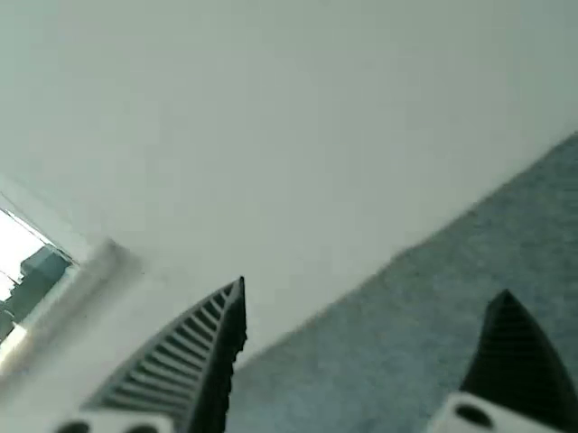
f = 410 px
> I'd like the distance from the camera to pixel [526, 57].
Approximately 37.2 cm
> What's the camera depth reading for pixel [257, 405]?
Approximately 48.5 cm
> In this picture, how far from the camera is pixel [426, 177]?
Approximately 43.5 cm
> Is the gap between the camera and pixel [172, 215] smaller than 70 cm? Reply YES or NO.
YES
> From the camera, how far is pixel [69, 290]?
Approximately 51.1 cm
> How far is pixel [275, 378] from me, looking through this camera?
Approximately 49.7 cm
